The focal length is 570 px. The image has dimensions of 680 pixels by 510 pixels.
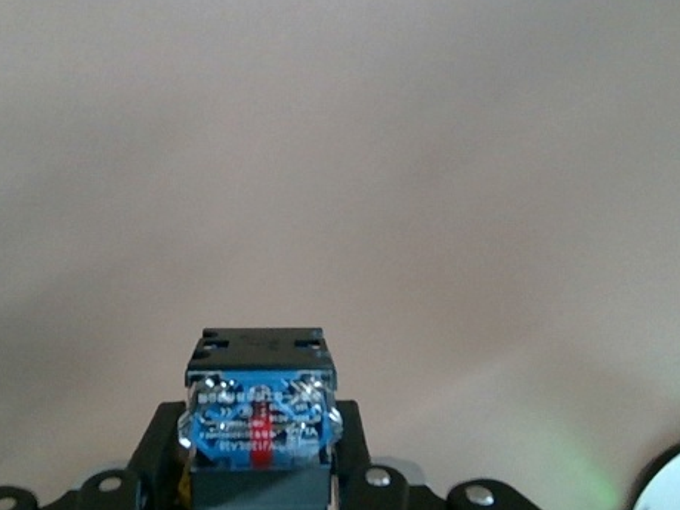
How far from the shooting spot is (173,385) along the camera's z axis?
1.360 feet

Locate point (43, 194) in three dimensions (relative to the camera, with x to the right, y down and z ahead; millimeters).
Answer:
(-182, -37, 336)

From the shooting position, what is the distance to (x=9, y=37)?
11.70 inches

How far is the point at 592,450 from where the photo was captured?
58.3 cm

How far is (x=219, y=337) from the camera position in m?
0.150

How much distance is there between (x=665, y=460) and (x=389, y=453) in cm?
32.1

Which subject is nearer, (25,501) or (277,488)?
(25,501)

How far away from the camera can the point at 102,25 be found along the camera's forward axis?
1.015ft

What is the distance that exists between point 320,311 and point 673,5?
336mm

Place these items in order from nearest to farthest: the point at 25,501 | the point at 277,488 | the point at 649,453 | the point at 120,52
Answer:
the point at 25,501, the point at 277,488, the point at 120,52, the point at 649,453

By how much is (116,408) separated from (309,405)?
328 millimetres

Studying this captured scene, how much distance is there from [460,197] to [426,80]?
0.091 meters

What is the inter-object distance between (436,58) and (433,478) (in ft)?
1.199

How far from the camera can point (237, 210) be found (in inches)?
14.88

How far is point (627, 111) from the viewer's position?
440mm

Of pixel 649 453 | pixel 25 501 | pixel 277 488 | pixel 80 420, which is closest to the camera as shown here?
pixel 25 501

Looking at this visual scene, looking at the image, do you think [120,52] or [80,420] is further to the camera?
[80,420]

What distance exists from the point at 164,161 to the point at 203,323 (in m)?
0.119

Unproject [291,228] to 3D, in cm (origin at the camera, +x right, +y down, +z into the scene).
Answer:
(-3.4, -1.9, 39.5)

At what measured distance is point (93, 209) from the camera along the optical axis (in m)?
0.348

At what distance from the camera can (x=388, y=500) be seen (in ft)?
0.371

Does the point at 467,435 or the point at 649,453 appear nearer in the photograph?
the point at 467,435

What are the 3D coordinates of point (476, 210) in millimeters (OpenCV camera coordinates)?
(101, -34, 434)
